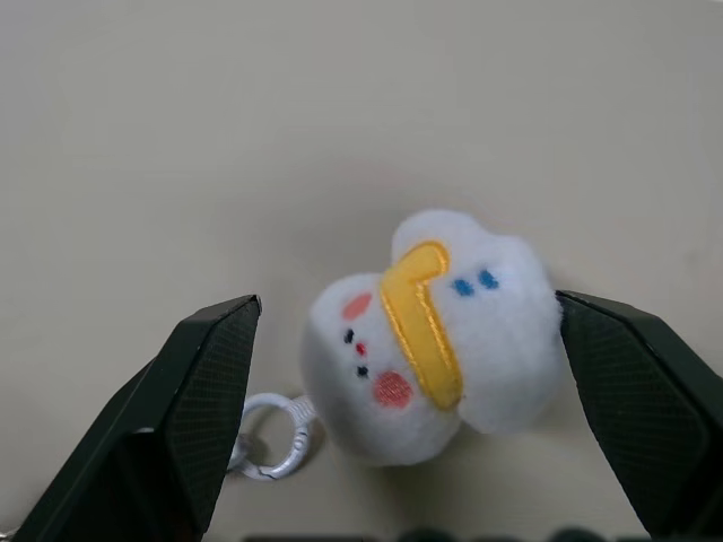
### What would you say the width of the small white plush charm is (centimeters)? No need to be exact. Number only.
6

